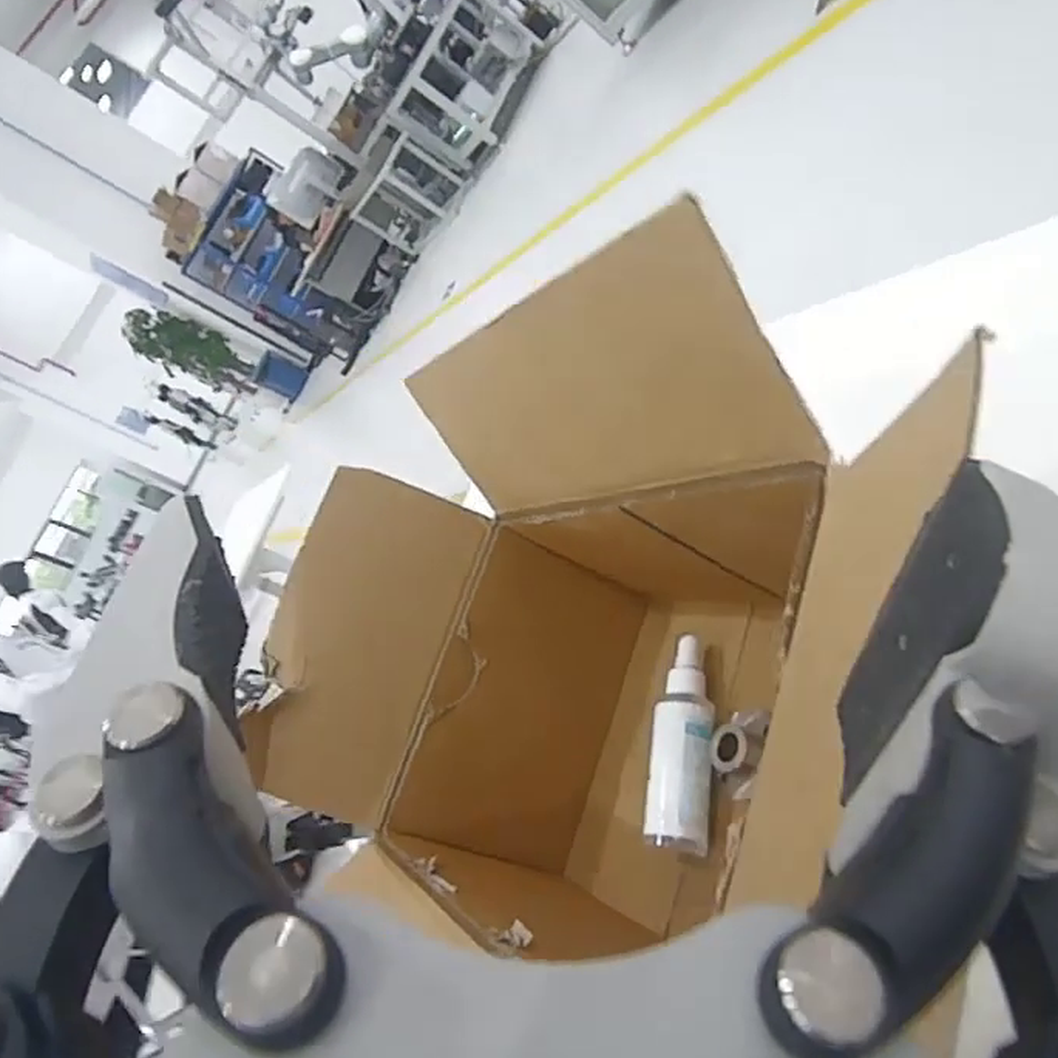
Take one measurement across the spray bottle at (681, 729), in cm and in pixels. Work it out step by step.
Actual size ≈ 13.9 cm
Endpoints: (675, 852), (686, 634)
Size in pixels = √((686 - 675)² + (852 - 634)²) = 218 px
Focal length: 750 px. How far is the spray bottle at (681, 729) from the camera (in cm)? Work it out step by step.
Distance = focal length · actual size / size in pixels = 750 · 13.9 / 218 = 47.8 cm
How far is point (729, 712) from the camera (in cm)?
49.4
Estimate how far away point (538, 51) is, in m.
5.148
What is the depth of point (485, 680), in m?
0.524
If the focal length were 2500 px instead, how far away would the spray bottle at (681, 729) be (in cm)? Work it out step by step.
Distance = focal length · actual size / size in pixels = 2500 · 13.9 / 218 = 159.4 cm
